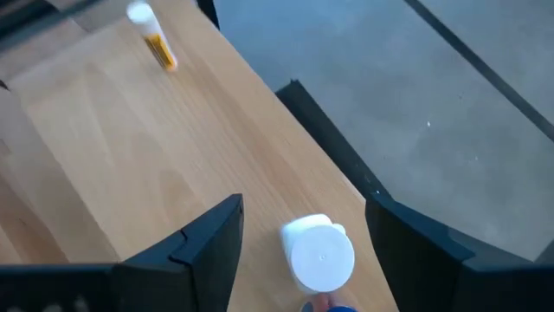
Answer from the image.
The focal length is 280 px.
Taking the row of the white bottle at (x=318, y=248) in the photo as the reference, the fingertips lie above it.
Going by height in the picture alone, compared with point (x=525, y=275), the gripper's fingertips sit higher.
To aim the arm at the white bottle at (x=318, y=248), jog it 1.1 centimetres right and 5.4 centimetres down.
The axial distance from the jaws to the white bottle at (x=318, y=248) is 4.1 centimetres.
